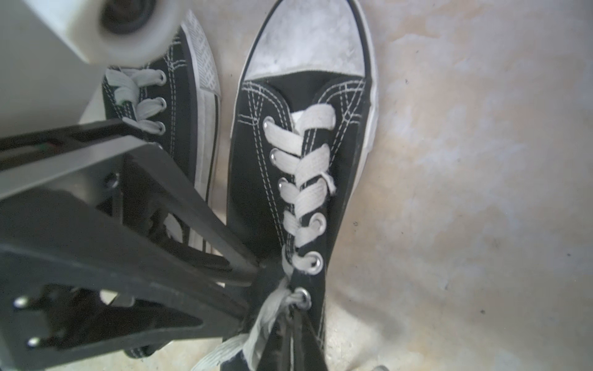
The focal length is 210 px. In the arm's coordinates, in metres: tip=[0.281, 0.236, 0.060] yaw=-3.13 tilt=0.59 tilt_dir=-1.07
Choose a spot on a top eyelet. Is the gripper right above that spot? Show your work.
Top eyelet: pixel (306, 296)
Going straight down, the gripper lands at: (294, 312)
Offset right in the picture: about 0.006 m
Offset up in the picture: about 0.009 m
Picture right, in the arm's axes = (cos(yaw), sin(yaw)) = (cos(-3.13), sin(-3.13)) = (-1.000, -0.012)
Picture up, in the arm's axes = (-sin(yaw), cos(yaw)) = (0.012, -1.000)
Move = offset right * picture right + offset up * picture up = 0.006 * (-1.000, -0.012) + 0.009 * (0.012, -1.000) = (-0.006, -0.009) m
New position = tip + move = (0.281, 0.236) + (-0.006, -0.009) = (0.275, 0.227) m
Distance to move = sqrt((-0.006)^2 + (-0.009)^2) = 0.011 m
Lined up (within 0.02 m)? 0.011 < 0.02, so yes
